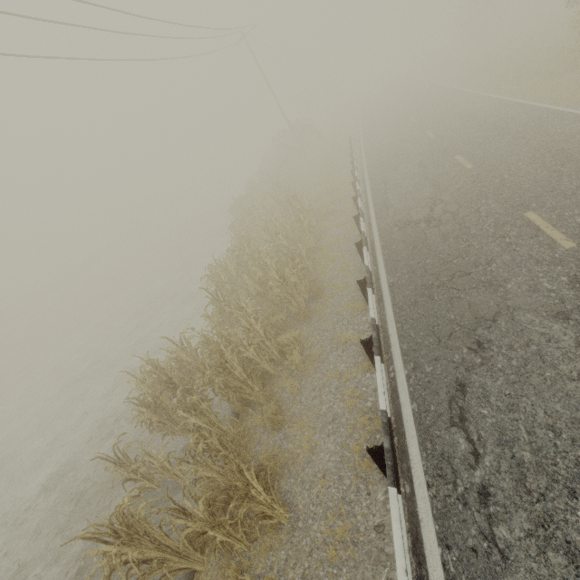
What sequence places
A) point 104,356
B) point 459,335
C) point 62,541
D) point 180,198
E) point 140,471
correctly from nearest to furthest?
point 459,335, point 140,471, point 62,541, point 104,356, point 180,198

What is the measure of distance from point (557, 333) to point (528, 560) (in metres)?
3.17

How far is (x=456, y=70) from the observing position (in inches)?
1092

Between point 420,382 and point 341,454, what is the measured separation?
6.17ft

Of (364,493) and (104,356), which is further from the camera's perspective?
(104,356)

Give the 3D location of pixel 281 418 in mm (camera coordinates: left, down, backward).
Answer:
(174, 2594, -5867)

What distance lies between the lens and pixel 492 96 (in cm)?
1570

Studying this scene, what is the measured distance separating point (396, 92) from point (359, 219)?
32.3 m

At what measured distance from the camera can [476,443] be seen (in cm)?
405

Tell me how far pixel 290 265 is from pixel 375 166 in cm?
1080

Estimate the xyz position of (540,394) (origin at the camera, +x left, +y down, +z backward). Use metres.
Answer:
(-3.53, 1.48, -4.09)

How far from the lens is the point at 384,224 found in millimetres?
10438

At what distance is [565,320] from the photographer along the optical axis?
15.4ft

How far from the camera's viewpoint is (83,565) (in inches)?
246

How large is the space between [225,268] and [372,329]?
7.91m

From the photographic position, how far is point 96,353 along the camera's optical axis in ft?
55.2

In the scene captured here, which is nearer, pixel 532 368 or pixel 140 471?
pixel 532 368

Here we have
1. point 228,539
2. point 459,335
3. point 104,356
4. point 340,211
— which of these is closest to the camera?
point 228,539

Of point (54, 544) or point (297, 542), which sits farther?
point (54, 544)

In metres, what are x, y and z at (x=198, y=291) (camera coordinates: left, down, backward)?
(5.11, 0.08, -16.28)

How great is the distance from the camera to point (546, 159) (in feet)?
27.7

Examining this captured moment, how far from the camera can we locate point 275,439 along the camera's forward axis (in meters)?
5.96
